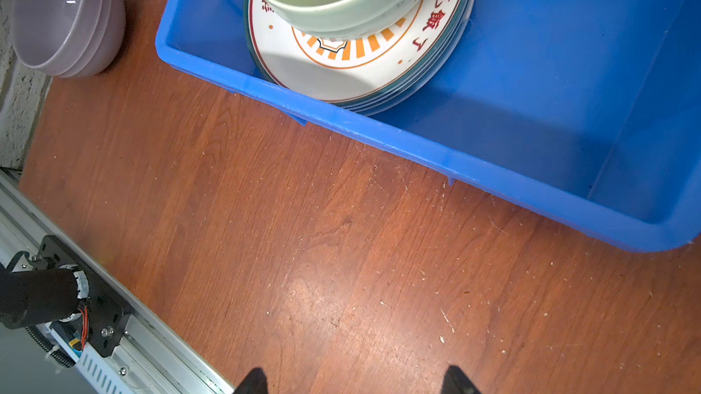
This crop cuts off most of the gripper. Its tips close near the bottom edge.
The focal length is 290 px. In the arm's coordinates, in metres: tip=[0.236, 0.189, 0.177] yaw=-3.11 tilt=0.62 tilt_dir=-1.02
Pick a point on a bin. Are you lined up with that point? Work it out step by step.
Bin: at (541, 97)
Where the gripper would land, going straight down: (416, 288)
Offset right in the image ≈ 0.099 m
Offset up in the image ≈ 0.145 m
Image right, in the arm's axes = (cos(yaw), sin(yaw)) = (cos(-3.11), sin(-3.11)) = (-1.000, -0.032)
Image up, in the arm's axes = (-sin(yaw), cos(yaw)) = (0.032, -1.000)
Move = offset right · image right + offset up · image up = 0.099 · (-1.000, -0.032) + 0.145 · (0.032, -1.000) = (-0.094, -0.148) m
New position = tip + move = (0.236, 0.189) + (-0.094, -0.148) = (0.142, 0.041) m
Length of the move = √((-0.094)² + (-0.148)²) = 0.175 m
Lined up (within 0.02 m)? 0.175 ≥ 0.02, so no
